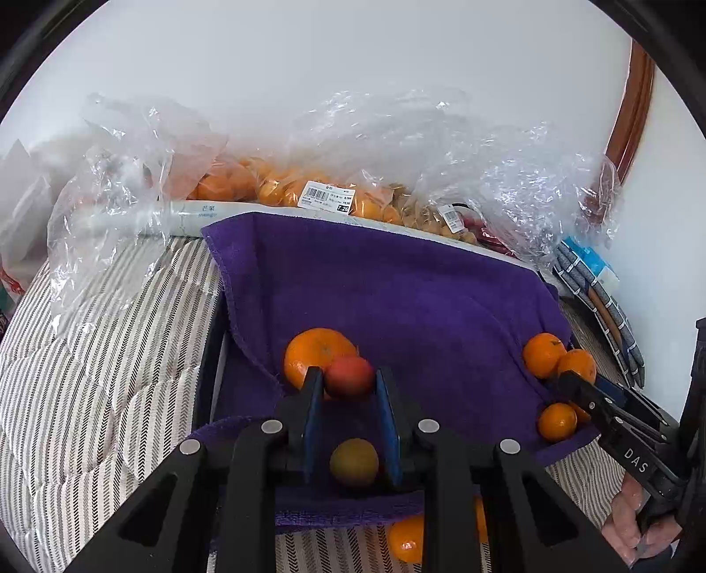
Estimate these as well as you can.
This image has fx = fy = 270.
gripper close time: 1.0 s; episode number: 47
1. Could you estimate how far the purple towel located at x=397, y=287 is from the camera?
232 millimeters
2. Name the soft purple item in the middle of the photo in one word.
Towel
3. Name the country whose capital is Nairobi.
Kenya
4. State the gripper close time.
1.0 s
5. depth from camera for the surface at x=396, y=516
89 millimeters
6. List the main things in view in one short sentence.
There are several round fruits, a purple towel, a striped quilt, clear plastic bags of food and a black gripper.
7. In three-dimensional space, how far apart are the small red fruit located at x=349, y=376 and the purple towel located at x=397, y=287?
133 millimeters
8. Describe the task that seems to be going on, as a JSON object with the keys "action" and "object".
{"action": "picking up or placing", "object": "small round red fruit"}
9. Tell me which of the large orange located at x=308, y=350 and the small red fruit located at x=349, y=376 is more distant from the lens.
The large orange
